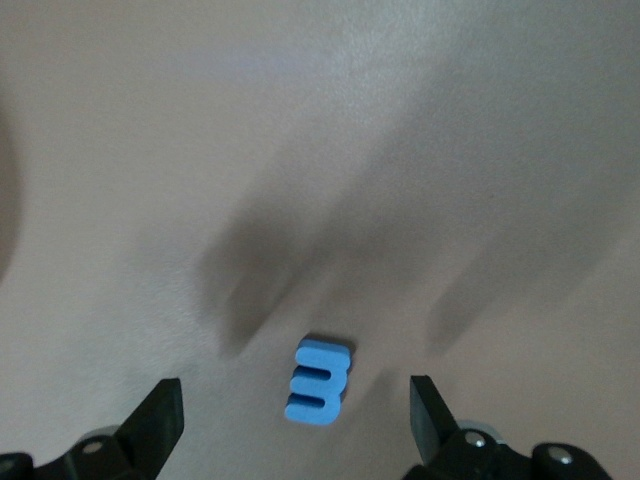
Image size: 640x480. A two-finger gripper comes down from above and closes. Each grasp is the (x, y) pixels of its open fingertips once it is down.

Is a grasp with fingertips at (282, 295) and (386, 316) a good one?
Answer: No

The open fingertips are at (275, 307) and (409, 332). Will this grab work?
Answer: No

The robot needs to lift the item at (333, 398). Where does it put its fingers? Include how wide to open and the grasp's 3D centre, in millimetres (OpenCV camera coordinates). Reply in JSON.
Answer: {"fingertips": [[268, 370], [367, 389]], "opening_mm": 46, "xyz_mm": [-2, 63, 176]}

